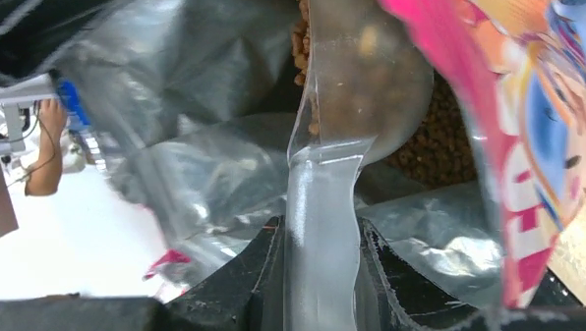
Of point 153,165 and point 95,315, the more remote from the camera is point 153,165.
As for point 305,132 and point 380,269, the farther away is point 305,132.
Looking through the camera, point 337,243 is about 12.2 cm away.
The estimated depth of point 282,302 from the camera is 11.1 cm.
From the lens, point 375,236 is about 11.7 cm away.
